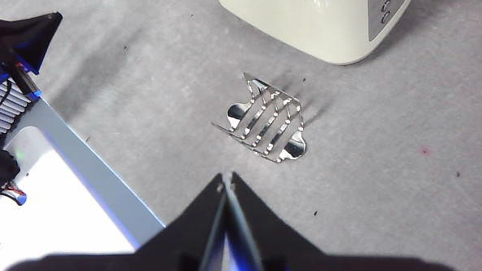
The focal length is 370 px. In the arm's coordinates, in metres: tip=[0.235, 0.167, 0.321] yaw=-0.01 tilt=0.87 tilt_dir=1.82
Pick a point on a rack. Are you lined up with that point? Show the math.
Rack: at (267, 121)
Going straight down, the gripper lands at: (311, 264)
Gap right in the picture ≈ -0.038 m
Gap up in the picture ≈ 0.167 m
Picture right, in the arm's axes = (cos(yaw), sin(yaw)) = (cos(-0.01), sin(-0.01)) = (1.000, -0.010)
Picture up, in the arm's axes = (-sin(yaw), cos(yaw)) = (0.010, 1.000)
Move = gap right × picture right + gap up × picture up = -0.038 × (1.000, -0.010) + 0.167 × (0.010, 1.000) = (-0.036, 0.167) m
Target = tip + move = (0.235, 0.167) + (-0.036, 0.167) = (0.199, 0.334) m
Distance to move = √((-0.036)² + 0.167²) = 0.171 m
Lined up (within 0.02 m)? 0.171 ≥ 0.02, so no
